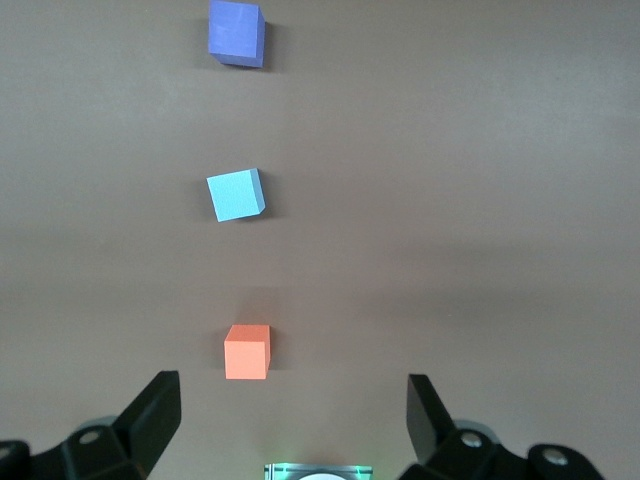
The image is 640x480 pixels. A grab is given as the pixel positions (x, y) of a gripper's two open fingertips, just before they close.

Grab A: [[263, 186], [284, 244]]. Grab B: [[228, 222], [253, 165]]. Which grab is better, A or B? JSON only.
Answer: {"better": "B", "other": "finger_hits_object"}

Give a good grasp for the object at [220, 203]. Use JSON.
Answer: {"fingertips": [[231, 164], [245, 221]]}

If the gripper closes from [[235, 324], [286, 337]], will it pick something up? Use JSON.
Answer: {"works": false, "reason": "slips"}

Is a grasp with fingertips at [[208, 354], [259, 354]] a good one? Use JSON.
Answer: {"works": false, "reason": "finger_hits_object"}

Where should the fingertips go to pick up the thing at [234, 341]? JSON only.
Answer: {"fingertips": [[223, 349], [274, 350]]}

